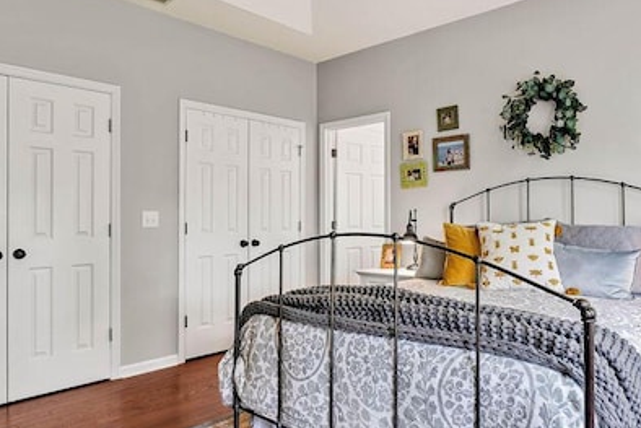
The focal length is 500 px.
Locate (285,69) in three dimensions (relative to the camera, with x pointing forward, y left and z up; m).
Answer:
(4.67, 0.31, 1.32)

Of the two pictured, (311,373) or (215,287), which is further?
(215,287)

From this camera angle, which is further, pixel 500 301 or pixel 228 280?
pixel 228 280

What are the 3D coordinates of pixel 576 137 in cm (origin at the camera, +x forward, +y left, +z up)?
(315, -168, 50)

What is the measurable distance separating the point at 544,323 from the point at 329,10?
3238mm

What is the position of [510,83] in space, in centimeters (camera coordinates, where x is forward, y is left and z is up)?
(352, -137, 93)

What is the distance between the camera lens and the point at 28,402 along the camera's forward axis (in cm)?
316

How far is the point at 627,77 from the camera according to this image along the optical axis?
298 cm

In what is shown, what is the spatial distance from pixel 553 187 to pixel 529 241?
786mm

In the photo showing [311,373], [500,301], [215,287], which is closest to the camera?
[311,373]

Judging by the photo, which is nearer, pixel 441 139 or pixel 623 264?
pixel 623 264

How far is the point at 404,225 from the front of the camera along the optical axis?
4.22 meters

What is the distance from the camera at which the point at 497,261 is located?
2.71m

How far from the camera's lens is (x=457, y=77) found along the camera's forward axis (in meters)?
3.82

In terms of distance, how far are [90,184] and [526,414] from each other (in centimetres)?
310

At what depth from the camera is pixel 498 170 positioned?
3577 mm

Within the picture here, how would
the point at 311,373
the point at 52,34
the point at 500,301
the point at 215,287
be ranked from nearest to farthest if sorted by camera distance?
1. the point at 311,373
2. the point at 500,301
3. the point at 52,34
4. the point at 215,287

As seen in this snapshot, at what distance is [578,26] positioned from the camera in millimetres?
3191

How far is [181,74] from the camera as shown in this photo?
156 inches

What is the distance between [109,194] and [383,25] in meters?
2.37

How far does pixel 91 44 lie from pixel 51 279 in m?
1.57

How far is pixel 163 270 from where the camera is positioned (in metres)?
3.84

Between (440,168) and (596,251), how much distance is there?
1560 mm
